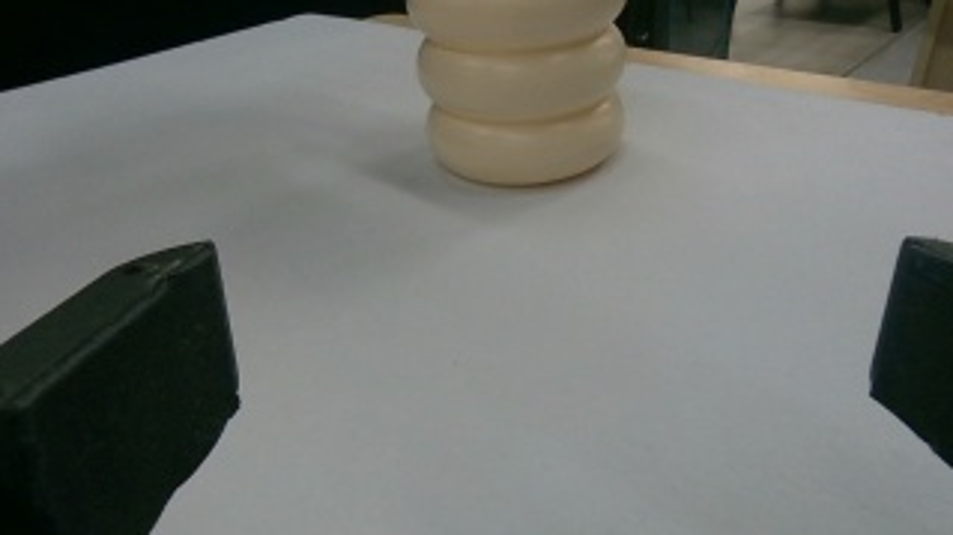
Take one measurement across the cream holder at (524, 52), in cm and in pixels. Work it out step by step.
Real span ≈ 9.4 cm
Edges: (419, 61), (622, 61)
Span in pixels = 622 − 419 = 203 px
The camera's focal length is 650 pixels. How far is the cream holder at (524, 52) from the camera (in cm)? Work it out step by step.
Depth = focal length × real span ÷ span in pixels = 650 × 9.4 ÷ 203 = 30.1 cm
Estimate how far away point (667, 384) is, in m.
0.200
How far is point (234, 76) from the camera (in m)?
0.517
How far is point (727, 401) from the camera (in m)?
0.192
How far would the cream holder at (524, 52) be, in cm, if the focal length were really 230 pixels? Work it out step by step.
Depth = focal length × real span ÷ span in pixels = 230 × 9.4 ÷ 203 = 10.7 cm
